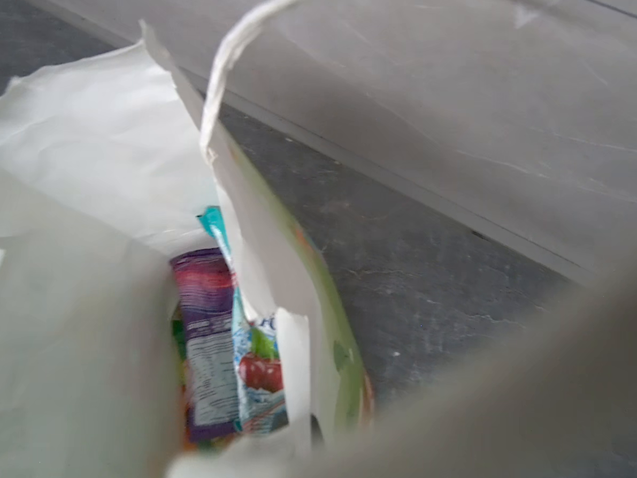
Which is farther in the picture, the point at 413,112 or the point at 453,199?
the point at 453,199

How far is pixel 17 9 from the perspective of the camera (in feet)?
1.60

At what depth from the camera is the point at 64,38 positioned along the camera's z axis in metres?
0.48

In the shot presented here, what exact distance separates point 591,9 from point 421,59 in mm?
122

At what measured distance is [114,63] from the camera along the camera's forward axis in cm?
13.0

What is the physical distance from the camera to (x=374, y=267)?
396 mm

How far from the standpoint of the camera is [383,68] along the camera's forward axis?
1.165ft

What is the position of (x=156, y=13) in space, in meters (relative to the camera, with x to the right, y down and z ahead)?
(-0.208, -0.271, 0.438)

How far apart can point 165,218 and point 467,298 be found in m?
0.31

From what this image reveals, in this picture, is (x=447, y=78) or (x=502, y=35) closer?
(x=502, y=35)

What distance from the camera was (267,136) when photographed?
17.57 inches

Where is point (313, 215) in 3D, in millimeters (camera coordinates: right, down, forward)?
(-7, -25, 411)

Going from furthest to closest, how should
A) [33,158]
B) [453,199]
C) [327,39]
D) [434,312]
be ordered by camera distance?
[453,199] → [434,312] → [327,39] → [33,158]

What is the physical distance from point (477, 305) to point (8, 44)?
0.68 m

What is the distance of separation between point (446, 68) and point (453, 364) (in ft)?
0.86

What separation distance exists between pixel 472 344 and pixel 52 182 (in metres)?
0.37

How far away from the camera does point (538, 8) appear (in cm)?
26.2

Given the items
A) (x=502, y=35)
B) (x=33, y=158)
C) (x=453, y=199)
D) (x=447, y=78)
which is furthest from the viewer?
(x=453, y=199)

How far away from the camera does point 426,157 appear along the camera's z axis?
418 mm

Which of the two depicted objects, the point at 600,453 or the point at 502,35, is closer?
the point at 502,35

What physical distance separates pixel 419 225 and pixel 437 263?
1.82 inches

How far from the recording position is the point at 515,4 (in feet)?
0.87

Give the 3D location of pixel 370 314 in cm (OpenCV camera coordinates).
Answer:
(5.2, 7.2, 37.5)
